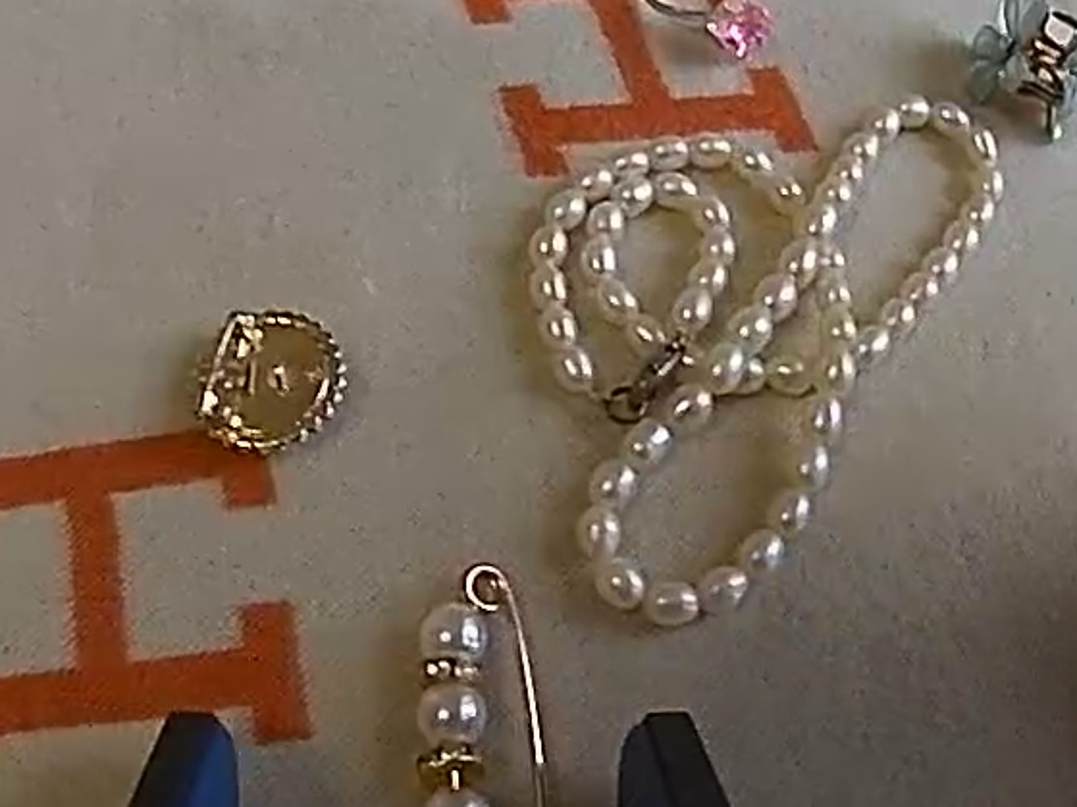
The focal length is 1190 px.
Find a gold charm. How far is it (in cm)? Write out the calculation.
Position in the image: (274, 374)
Opposite edges: (241, 449), (305, 316)
Apparent size = √((305 − 241)² + (449 − 316)²) = 148 px
Real size ≈ 1.9 cm
Depth = focal length × real size ÷ apparent size = 1190 × 1.9 ÷ 148 = 15.3 cm
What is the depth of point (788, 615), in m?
0.14
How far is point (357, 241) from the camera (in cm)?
15.7
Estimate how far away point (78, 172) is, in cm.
16.1
